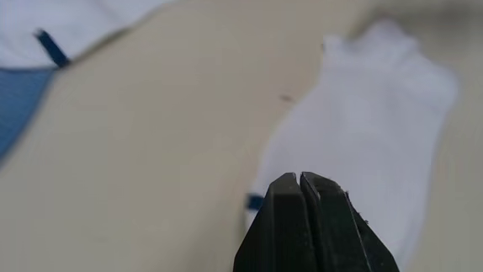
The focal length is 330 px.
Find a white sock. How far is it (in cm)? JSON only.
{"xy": [363, 130], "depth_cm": 17.8}
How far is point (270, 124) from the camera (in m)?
0.179
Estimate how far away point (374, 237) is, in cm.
6.9
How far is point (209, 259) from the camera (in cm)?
12.4
